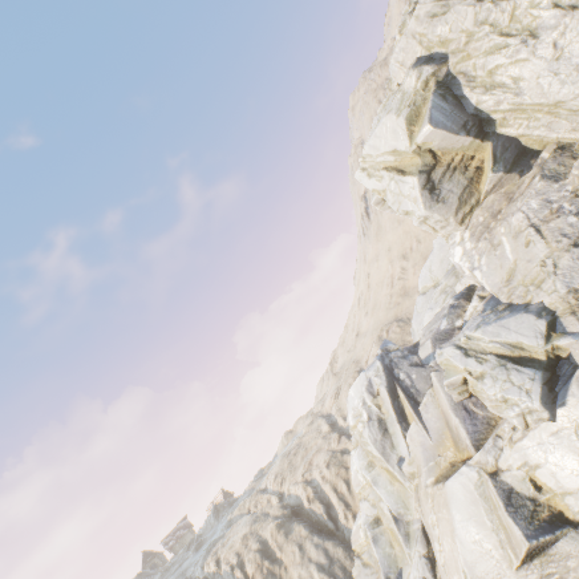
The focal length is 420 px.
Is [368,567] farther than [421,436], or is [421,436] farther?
[368,567]

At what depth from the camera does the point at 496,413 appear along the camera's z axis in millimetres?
20089

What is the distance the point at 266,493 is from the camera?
46.6 metres

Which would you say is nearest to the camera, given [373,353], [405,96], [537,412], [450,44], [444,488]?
[537,412]

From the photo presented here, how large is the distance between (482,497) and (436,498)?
103 inches

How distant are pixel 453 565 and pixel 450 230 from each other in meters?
17.4

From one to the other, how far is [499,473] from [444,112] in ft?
58.0

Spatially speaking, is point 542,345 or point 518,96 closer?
point 542,345

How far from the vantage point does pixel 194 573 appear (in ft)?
147

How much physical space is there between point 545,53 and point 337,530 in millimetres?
30827

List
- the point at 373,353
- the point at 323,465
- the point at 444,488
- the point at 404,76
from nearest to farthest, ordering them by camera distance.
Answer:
1. the point at 444,488
2. the point at 404,76
3. the point at 323,465
4. the point at 373,353

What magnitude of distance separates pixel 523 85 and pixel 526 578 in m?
20.6

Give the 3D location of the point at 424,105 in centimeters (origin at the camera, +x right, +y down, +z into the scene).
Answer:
(745, -1041, 2419)

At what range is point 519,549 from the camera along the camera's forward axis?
17131 mm

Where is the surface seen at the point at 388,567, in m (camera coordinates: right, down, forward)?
(4.99, 14.35, 23.20)

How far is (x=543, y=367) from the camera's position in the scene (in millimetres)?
18363

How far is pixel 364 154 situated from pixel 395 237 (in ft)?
108

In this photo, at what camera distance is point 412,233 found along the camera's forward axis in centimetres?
5612

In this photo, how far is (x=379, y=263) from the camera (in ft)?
215

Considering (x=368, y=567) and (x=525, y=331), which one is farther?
(x=368, y=567)

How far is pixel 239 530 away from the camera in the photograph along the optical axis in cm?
4192

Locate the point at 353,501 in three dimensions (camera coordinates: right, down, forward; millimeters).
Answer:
(4313, 14629, 30716)

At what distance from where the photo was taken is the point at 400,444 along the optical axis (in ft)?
80.6
